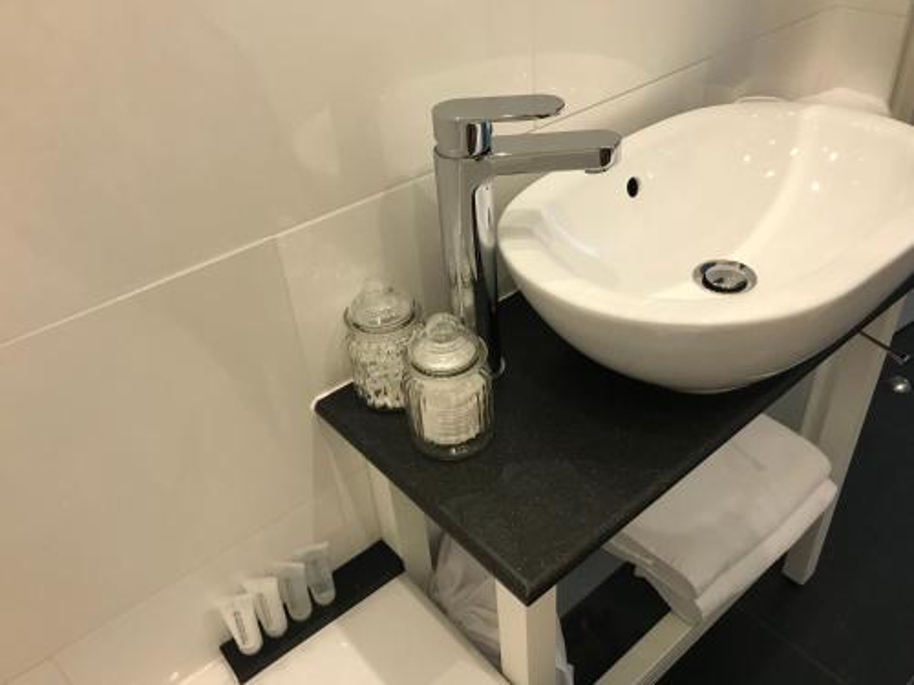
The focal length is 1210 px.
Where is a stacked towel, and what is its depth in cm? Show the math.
Pixel: (728, 519)
Edge pixels: (649, 581), (816, 448)
Size in the image = √((816 − 649)² + (581 − 448)²) = 213 px
Real size ≈ 27.7 cm
Distance from the camera = focal length × real size ÷ size in the image = 1210 × 27.7 ÷ 213 = 157.4 cm
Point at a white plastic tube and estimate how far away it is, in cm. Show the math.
Pixel: (242, 621)
Edge pixels: (231, 598), (255, 653)
Size in the image = √((255 − 231)² + (653 − 598)²) = 60 px
Real size ≈ 6.7 cm
Distance from the camera = focal length × real size ÷ size in the image = 1210 × 6.7 ÷ 60 = 135.1 cm
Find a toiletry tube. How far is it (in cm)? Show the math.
Pixel: (267, 603)
Edge pixels: (256, 578), (278, 636)
Size in the image = √((278 − 256)² + (636 − 578)²) = 62 px
Real size ≈ 7.1 cm
Distance from the camera = focal length × real size ÷ size in the image = 1210 × 7.1 ÷ 62 = 138.6 cm
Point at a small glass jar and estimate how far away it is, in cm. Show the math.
Pixel: (448, 389)
Edge pixels: (443, 315), (454, 459)
Size in the image = √((454 − 443)² + (459 − 315)²) = 144 px
Real size ≈ 14.7 cm
Distance from the camera = focal length × real size ÷ size in the image = 1210 × 14.7 ÷ 144 = 123.5 cm
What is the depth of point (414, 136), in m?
1.27
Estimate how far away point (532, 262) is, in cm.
124.8
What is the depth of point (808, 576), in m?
1.97
